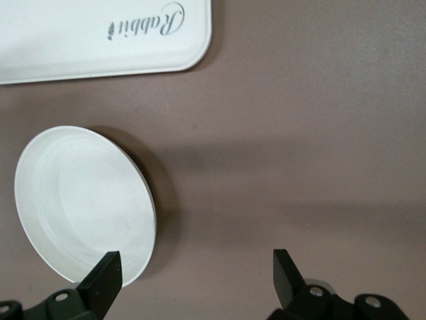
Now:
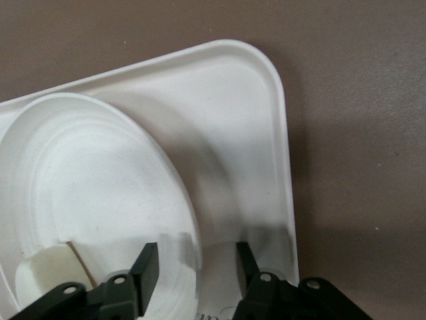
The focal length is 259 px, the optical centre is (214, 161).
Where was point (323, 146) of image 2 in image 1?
out of view
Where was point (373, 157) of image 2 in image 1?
out of view
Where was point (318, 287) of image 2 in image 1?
on the gripper
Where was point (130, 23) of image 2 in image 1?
out of view
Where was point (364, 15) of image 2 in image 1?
out of view
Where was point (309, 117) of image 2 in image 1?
out of view
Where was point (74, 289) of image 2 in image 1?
on the gripper
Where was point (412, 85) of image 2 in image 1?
out of view
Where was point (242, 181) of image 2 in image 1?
out of view
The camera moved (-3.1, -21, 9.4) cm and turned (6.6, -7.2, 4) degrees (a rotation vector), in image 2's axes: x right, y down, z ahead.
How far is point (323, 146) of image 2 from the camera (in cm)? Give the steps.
Same point in image 1: out of view, so can't triangulate
Depth by eye ≈ 13.1 cm
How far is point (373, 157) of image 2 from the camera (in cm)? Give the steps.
Same point in image 1: out of view, so can't triangulate
Depth by eye ≈ 12.3 cm
